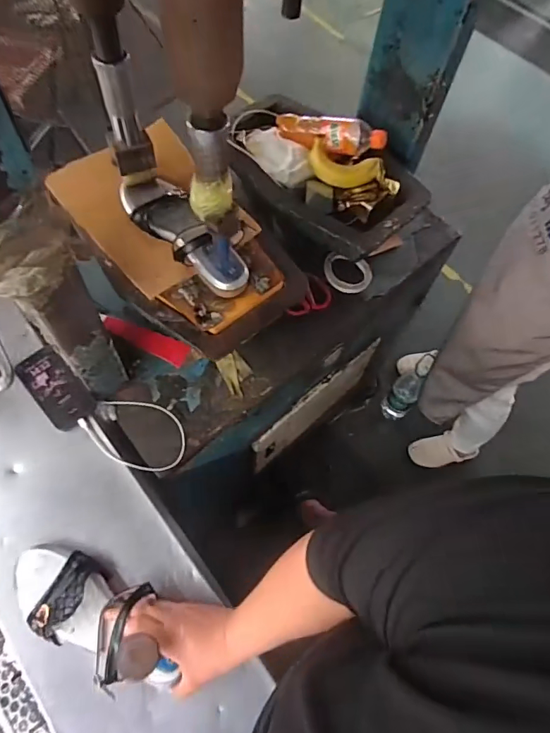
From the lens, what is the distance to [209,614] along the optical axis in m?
0.562

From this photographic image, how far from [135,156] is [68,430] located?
1.442 feet

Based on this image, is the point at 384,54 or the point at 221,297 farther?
the point at 384,54

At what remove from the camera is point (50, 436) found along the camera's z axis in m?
0.730

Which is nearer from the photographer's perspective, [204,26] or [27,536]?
[204,26]

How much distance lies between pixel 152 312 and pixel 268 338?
27.7 centimetres

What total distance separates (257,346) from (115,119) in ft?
1.452

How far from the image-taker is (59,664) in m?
0.575

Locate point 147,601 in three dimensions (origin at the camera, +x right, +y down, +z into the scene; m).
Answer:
(-0.167, 0.306, 0.595)

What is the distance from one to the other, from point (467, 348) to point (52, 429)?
0.935 meters

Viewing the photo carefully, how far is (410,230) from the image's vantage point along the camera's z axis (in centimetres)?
102.9

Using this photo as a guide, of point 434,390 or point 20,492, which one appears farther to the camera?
point 434,390

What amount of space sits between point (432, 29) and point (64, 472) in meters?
0.958

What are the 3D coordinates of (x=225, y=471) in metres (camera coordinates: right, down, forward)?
(-0.160, 0.336, 1.468)

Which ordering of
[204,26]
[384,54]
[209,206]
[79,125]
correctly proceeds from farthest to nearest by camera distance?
[79,125]
[384,54]
[209,206]
[204,26]

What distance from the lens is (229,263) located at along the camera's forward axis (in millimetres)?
673

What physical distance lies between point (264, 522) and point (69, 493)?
892 mm

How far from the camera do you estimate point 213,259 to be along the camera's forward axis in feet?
2.223

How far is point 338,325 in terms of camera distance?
94.4 centimetres

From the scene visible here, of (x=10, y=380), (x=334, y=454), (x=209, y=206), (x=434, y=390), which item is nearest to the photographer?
(x=209, y=206)

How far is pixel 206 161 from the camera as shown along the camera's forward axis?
51.6cm

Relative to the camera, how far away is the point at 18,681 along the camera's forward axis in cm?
60.4

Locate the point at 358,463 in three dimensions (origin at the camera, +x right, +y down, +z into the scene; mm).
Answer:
(297, 345, 1627)
